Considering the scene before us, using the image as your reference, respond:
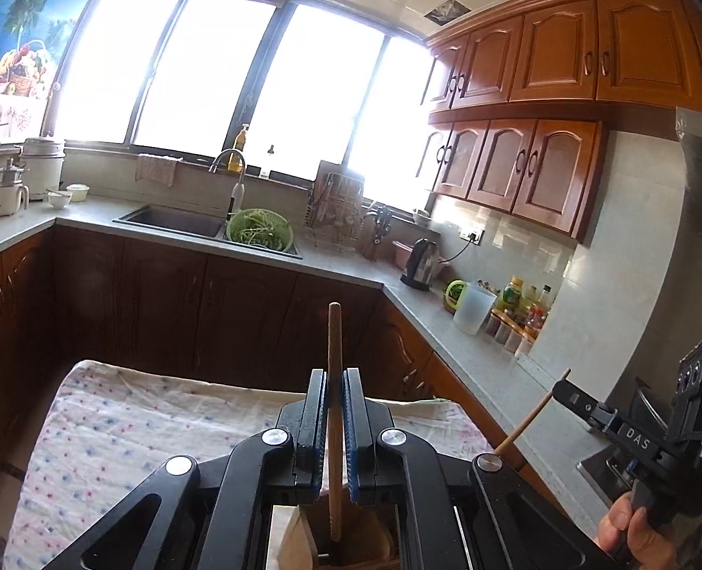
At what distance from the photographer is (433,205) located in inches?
81.80

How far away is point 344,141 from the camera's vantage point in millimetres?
1776

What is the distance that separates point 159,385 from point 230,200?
4.195 ft

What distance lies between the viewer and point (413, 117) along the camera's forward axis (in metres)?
1.776

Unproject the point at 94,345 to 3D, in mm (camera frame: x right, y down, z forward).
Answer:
(-1134, 259, 1020)

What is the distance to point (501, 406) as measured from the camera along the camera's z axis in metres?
0.646

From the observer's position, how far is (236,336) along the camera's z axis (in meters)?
1.230

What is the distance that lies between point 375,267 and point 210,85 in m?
1.442

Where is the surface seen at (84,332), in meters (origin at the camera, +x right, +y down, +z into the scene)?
(-1.157, 0.193, 0.983)

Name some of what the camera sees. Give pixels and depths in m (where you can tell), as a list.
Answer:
- wooden utensil holder (342, 558)
- kettle (419, 264): 1.405 m
- dotted cloth (108, 436): 0.299 m
- grey counter (326, 263): 1.337 m
- green colander (259, 228): 1.370 m
- wooden chopstick (334, 341): 0.130 m

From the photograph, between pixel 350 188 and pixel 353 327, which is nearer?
pixel 353 327

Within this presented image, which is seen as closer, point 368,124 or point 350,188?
point 350,188

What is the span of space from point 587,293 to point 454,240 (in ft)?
3.553

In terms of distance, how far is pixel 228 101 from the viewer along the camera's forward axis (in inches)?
58.90

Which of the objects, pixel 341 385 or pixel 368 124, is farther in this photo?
pixel 368 124

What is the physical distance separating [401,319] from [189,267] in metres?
0.816

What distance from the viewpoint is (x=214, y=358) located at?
1.236 m

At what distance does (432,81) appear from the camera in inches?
59.61
